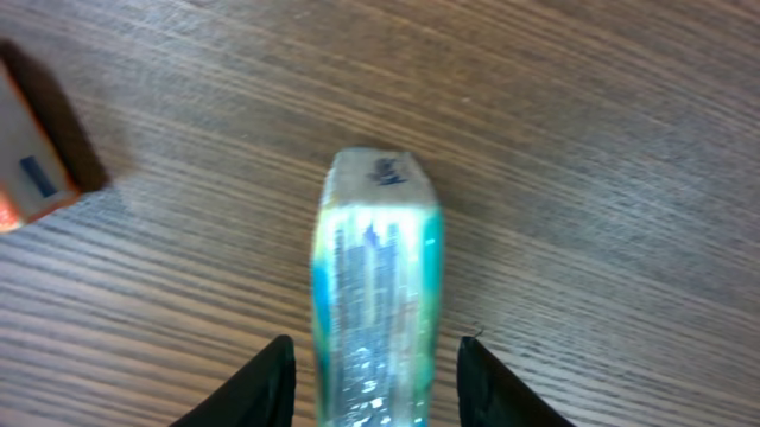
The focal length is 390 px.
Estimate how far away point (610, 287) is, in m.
0.14
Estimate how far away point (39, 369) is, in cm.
15.1
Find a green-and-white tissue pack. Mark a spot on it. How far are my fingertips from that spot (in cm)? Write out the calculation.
Where the fingertips would meet: pixel (375, 354), depth ≈ 9.5 cm
Green-and-white tissue pack: pixel (378, 235), depth ≈ 7.5 cm
Forward = object depth - fingertip depth = 7.5 - 9.5 = -2.0 cm
Right of the fingertips ≈ 0.1 cm
Down from the fingertips ≈ -3.0 cm
Total distance = √(forward² + right² + down²) = √((-2.0)² + 0.1² + (-3.0)²) = 3.6 cm
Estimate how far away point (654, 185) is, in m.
0.12
